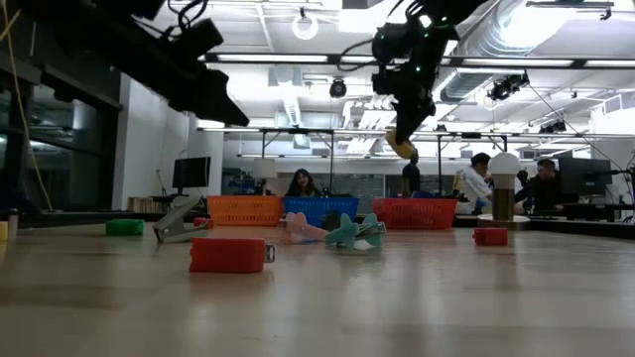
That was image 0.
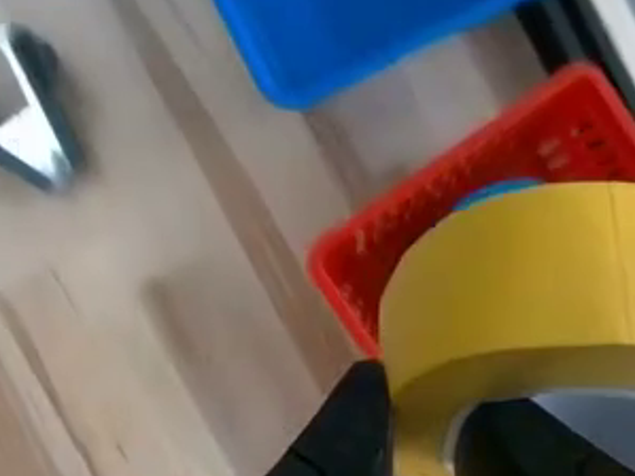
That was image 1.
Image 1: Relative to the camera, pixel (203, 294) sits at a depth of 262 mm.
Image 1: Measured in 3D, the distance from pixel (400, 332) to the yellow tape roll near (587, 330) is 26 mm.
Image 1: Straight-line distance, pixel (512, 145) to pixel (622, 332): 147 mm.
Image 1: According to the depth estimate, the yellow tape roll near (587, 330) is 77 mm from the camera.
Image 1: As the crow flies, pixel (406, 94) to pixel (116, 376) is 154 mm.
